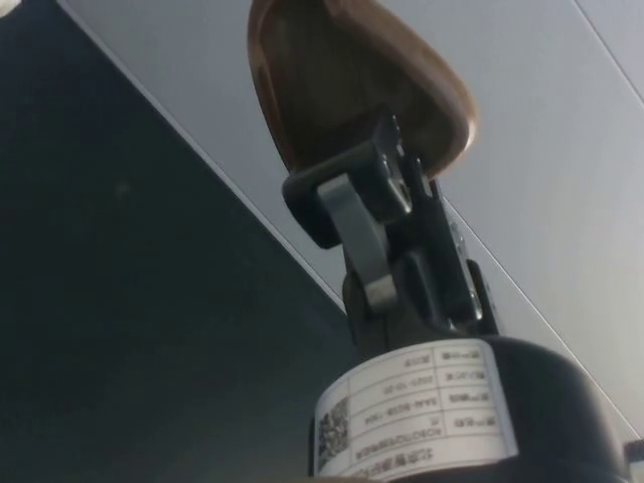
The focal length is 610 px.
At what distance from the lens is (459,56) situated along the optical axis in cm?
108.3

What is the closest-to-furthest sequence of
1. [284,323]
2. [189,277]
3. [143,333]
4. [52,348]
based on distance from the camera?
[52,348] < [143,333] < [189,277] < [284,323]

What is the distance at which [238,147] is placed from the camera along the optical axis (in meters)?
1.375

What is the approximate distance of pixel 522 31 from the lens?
1.019 meters

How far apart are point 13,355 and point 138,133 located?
0.539 meters

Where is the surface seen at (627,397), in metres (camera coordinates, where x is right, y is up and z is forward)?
(0.689, -0.329, 1.401)

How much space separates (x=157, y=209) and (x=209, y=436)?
1.575 ft

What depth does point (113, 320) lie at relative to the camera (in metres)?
1.165

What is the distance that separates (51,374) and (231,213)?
53.7cm

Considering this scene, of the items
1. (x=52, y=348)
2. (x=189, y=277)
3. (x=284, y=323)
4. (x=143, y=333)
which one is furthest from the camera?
(x=284, y=323)

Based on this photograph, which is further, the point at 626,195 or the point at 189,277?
the point at 189,277

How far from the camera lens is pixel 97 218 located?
1.212 meters

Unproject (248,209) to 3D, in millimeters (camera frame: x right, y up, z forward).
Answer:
(-182, 103, 1465)

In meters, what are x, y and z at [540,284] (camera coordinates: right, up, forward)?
(0.460, -0.067, 1.305)

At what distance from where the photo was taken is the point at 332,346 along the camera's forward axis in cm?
148.4

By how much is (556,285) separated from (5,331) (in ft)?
3.470

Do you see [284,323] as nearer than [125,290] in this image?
No

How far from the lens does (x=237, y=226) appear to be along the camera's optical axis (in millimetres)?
1426

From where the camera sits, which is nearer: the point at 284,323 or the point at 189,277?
the point at 189,277

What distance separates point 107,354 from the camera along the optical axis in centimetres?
113.5

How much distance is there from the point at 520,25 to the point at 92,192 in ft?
2.786

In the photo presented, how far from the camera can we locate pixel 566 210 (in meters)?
1.178

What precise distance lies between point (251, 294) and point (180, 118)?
427 millimetres
